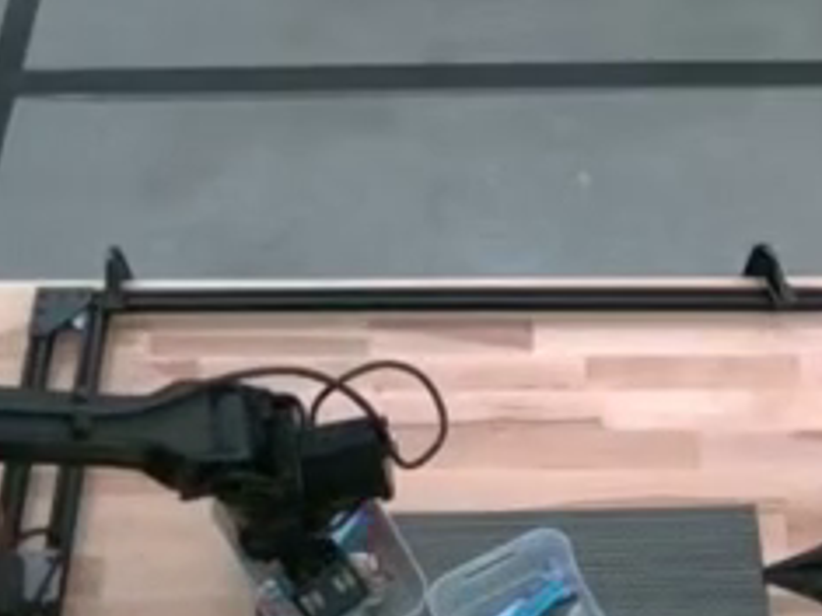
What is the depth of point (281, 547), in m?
0.883
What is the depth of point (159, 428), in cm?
72.7
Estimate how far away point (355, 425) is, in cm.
79.5
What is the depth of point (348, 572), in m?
0.880
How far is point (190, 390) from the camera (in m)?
0.746
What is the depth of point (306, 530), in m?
0.888
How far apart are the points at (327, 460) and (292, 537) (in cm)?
10.5
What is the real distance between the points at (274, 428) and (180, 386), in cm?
7.8
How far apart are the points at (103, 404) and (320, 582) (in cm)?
23.7
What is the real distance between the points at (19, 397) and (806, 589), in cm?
59.8
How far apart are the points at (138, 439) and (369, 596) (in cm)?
24.4
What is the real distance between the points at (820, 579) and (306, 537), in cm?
40.9
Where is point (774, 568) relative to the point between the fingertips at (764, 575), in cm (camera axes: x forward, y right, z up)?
-0.5, 0.7, 0.6
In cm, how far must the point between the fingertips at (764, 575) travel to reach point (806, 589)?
3.4
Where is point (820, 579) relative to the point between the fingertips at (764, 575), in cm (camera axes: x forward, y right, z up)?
-1.9, 3.9, -0.1
